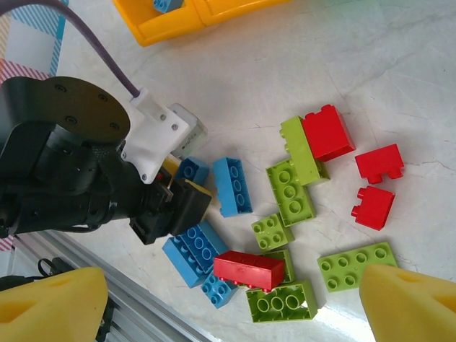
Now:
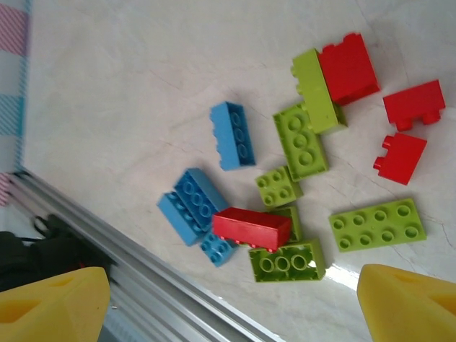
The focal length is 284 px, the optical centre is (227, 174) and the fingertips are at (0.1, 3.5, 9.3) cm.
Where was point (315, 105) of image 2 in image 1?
[301, 161]
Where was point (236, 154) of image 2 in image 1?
[234, 202]
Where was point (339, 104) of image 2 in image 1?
[321, 161]
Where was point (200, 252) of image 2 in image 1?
[202, 293]
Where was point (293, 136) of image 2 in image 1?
[283, 187]
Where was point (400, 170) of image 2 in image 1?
[374, 217]
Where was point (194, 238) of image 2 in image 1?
[196, 280]
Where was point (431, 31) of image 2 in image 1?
[390, 104]
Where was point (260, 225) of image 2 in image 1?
[256, 267]
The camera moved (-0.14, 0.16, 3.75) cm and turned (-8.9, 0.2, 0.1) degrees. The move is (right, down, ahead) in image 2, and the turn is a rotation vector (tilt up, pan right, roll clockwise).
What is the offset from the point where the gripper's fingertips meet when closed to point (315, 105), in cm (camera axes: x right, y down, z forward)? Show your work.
Match in image 1: (301, 161)
Lens distortion: small
Corrected for the turn = (301, 161) rotated by (8.9, -0.2, -0.1) degrees = (301, 116)
Shift in x = 301 - 315 = -14 px
Pixels from centre = 301 - 227 = 74 px
Depth = (focal length * move right - pixels from centre * move ahead) / shift = (284 * (-0.14) - 74 * 3.75) / (-14) = (-39.76 - 277.5) / (-14) = -317.26 / (-14) = 22.7 cm
Right of the camera = (x - centre x) * depth / focal length = (315 - 227) * 22.7 / 284 = 7.0 cm
Down from the camera = (y - centre y) * depth / focal length = (105 - 174) * 22.7 / 284 = -5.5 cm
Offset = (right, down, depth) - fingertips = (7.0, -5.5, 22.7) - (0.1, 3.5, 9.3) = (6.9, -9.0, 13.4) cm
Between the fingers? no
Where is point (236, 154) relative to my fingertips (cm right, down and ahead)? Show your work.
Match in image 1: (234, 202)
Lens distortion: small
Corrected for the turn = (234, 202) rotated by (8.9, -0.2, -0.1) degrees = (233, 158)
Shift in y = 158 - 154 = 4 px, too small to triangulate
Depth by eye ~ 26.1 cm
Right of the camera = (x - centre x) * depth / focal length = (236 - 227) * 26.1 / 284 = 0.8 cm
Down from the camera = (y - centre y) * depth / focal length = (154 - 174) * 26.1 / 284 = -1.8 cm
Offset = (right, down, depth) - fingertips = (0.8, -1.8, 26.1) - (0.1, 3.5, 9.3) = (0.7, -5.3, 16.8) cm
Between the fingers? no
